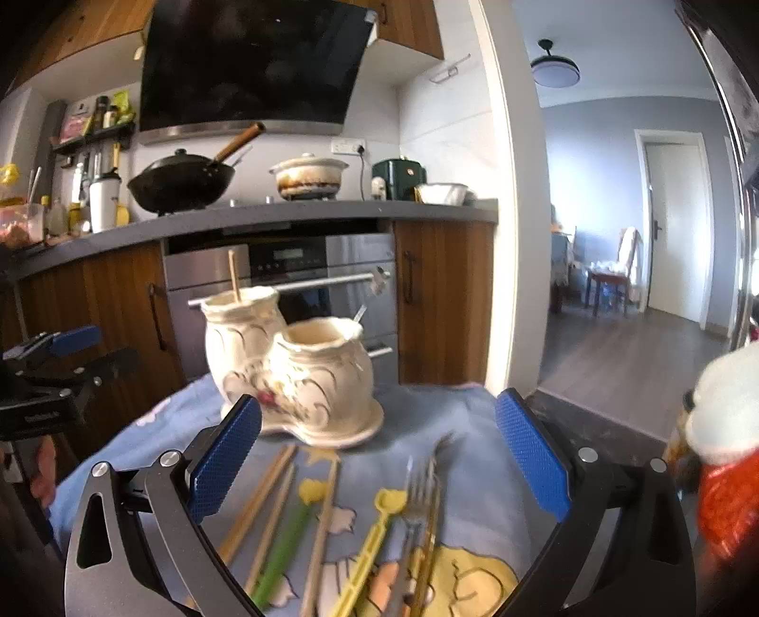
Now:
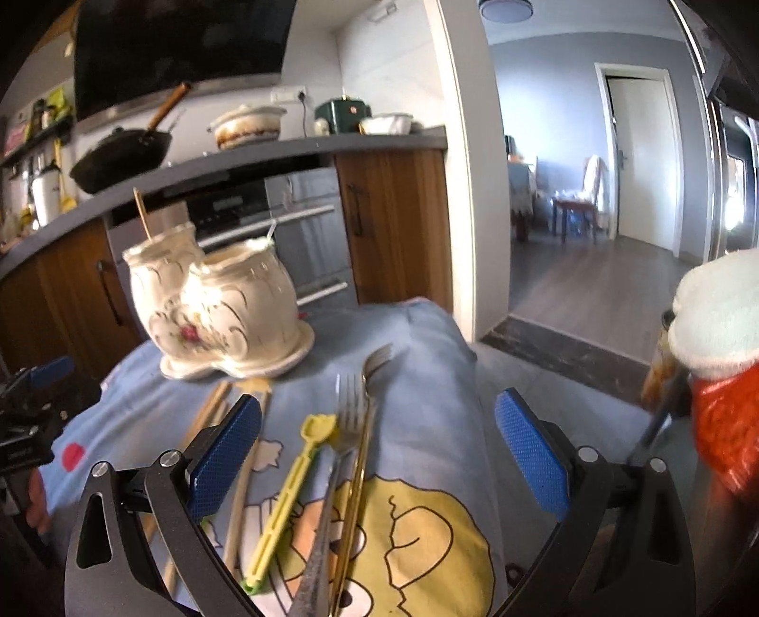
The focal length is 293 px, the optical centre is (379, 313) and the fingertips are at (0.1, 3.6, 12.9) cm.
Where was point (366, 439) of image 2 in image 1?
[434, 513]
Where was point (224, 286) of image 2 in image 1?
[316, 367]
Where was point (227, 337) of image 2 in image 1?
[310, 411]
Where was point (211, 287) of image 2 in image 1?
[302, 365]
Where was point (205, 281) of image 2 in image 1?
[296, 358]
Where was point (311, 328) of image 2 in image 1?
[381, 407]
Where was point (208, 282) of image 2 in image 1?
[300, 359]
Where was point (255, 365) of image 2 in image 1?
[328, 436]
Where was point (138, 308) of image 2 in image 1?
[211, 360]
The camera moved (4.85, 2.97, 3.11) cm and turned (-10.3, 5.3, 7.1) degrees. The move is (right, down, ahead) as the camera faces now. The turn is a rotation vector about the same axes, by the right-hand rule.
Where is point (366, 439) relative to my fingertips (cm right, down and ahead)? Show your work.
Match in image 1: (434, 513)
Lens distortion: too large to triangulate
Depth ≈ 17.8 cm
Right of the camera ≈ -0.9 cm
Down from the camera ≈ 8.2 cm
From the fingertips = (right, down, depth) - fingertips = (-0.9, 8.2, 17.8) - (0.1, 3.6, 12.9) = (-1.0, 4.6, 4.9) cm
If I closed now, would that point be between the fingertips? no
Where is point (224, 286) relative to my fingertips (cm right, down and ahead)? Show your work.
Match in image 1: (316, 367)
Lens distortion: too large to triangulate
Depth ≈ 20.1 cm
Right of the camera ≈ -11.9 cm
Down from the camera ≈ -2.1 cm
From the fingertips = (right, down, depth) - fingertips = (-11.9, -2.1, 20.1) - (0.1, 3.6, 12.9) = (-12.0, -5.7, 7.2) cm
If I closed now, would that point be between the fingertips? no
